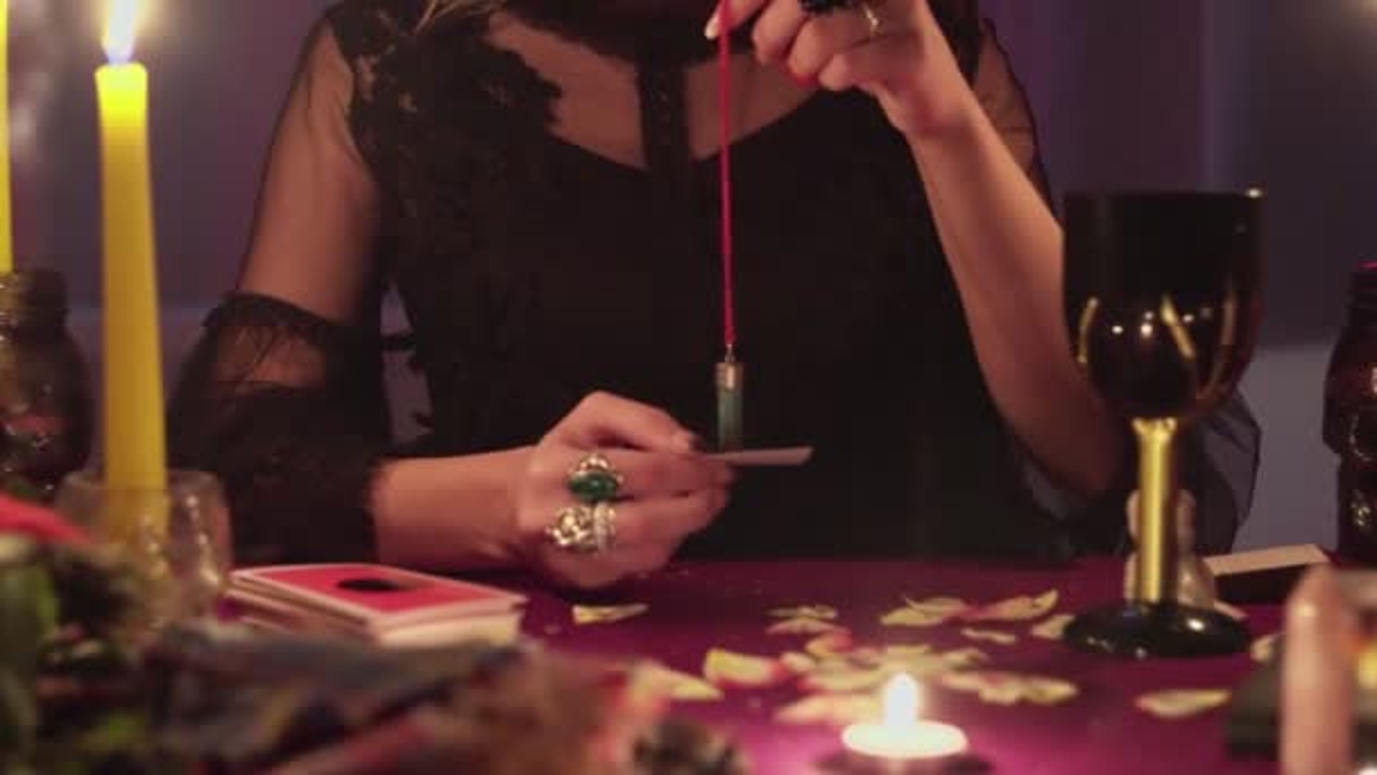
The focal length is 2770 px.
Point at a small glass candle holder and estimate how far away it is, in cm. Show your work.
Position in the image: (159, 538)
Edges: (75, 472), (223, 585)
Span in pixels = sqrt((223 - 75)^2 + (585 - 472)^2) = 186 px
Real span: about 6.7 cm
Depth = focal length * real span / span in pixels = 2770 * 6.7 / 186 = 99.8 cm
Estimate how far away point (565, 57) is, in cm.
160.7
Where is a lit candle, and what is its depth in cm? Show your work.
Position in the image: (904, 730)
Edges: (845, 728), (965, 742)
Span in pixels = sqrt((965 - 845)^2 + (742 - 728)^2) = 121 px
Real span: about 4.2 cm
Depth = focal length * real span / span in pixels = 2770 * 4.2 / 121 = 96.1 cm
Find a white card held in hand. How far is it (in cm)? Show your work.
Position in the image: (766, 456)
Edges: (710, 456), (811, 454)
Span in pixels = sqrt((811 - 710)^2 + (456 - 454)^2) = 101 px
Real span: about 4.2 cm
Depth = focal length * real span / span in pixels = 2770 * 4.2 / 101 = 115.2 cm
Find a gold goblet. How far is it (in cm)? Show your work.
Position in the image: (1160, 375)
Edges: (1156, 656), (1165, 193)
Span in pixels = sqrt((1165 - 1156)^2 + (656 - 193)^2) = 463 px
Real span: about 17.8 cm
Depth = focal length * real span / span in pixels = 2770 * 17.8 / 463 = 106.5 cm
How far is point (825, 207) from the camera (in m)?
1.583
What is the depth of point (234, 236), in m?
1.623
